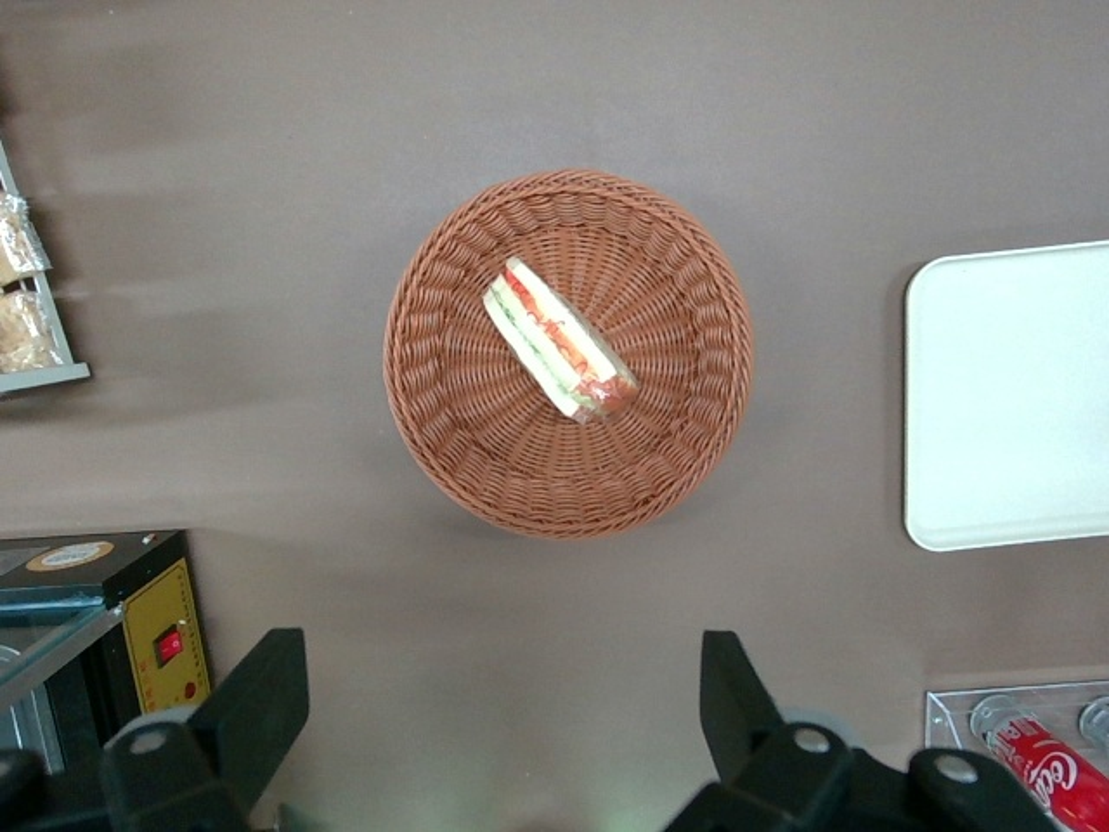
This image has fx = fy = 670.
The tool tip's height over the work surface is 43.7 cm.
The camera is 58.6 cm above the work surface.
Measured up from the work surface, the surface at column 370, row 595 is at 0.0 cm.
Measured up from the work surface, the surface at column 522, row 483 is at 2.2 cm.
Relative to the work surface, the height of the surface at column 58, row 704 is 13.9 cm.
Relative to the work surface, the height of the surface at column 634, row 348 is 1.5 cm.
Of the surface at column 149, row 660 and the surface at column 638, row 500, the surface at column 149, row 660 is higher.
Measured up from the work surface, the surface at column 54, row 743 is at 14.0 cm.
